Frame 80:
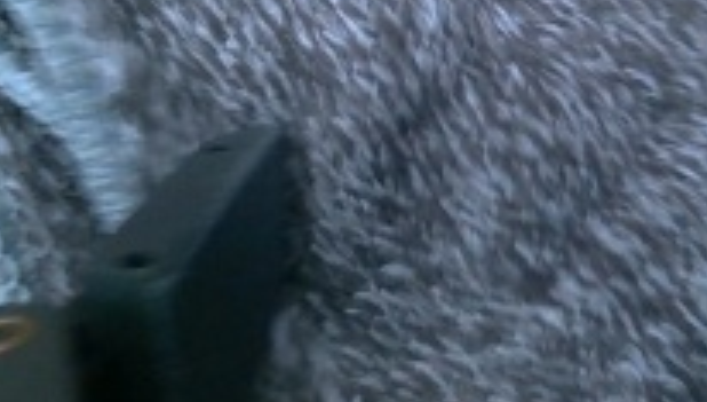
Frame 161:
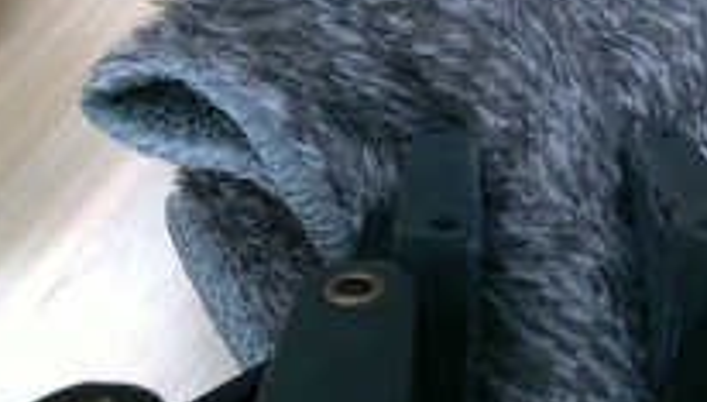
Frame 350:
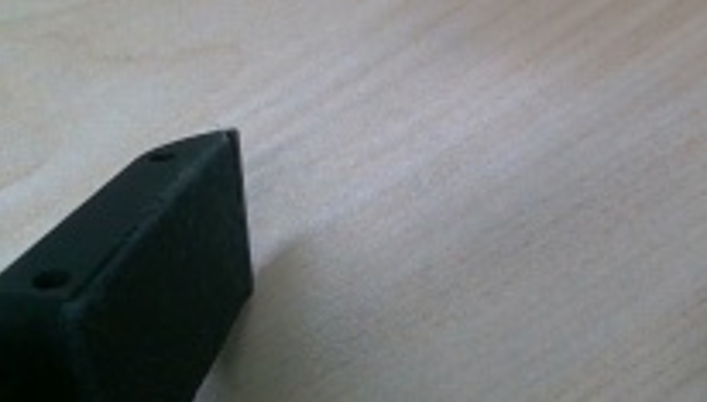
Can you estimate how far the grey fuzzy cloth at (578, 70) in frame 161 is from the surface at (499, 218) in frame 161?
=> Approx. 29 mm
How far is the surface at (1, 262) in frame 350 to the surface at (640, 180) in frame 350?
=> Approx. 92 mm
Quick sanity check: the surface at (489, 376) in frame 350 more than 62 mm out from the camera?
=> Yep
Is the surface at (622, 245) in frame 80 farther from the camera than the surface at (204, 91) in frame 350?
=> Nope
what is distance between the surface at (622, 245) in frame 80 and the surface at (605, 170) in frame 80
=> Approx. 12 mm
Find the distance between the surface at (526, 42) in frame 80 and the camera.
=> Approx. 113 mm
